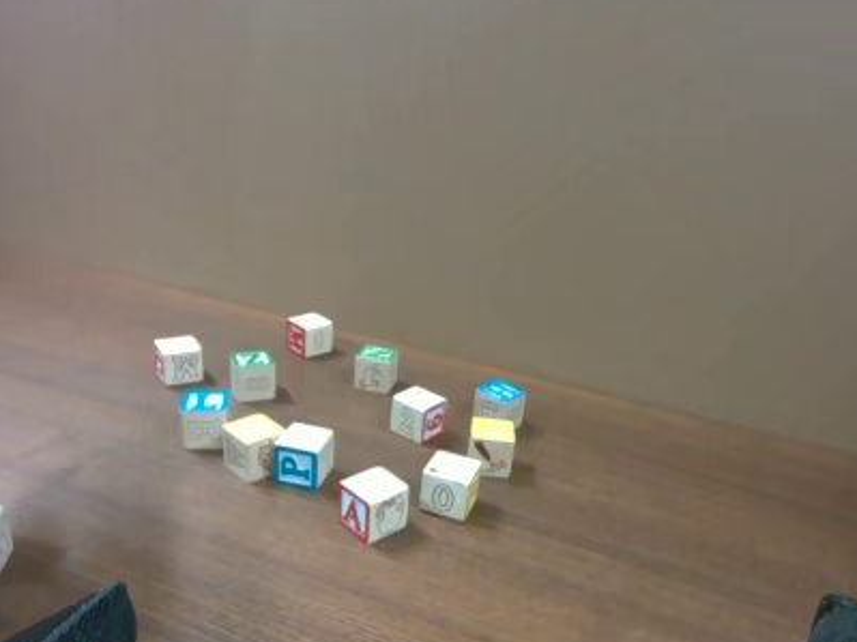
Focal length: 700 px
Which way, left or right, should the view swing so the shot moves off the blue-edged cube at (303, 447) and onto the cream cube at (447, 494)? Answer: Right.
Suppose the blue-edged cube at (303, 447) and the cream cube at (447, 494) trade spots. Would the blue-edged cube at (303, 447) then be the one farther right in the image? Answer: Yes.
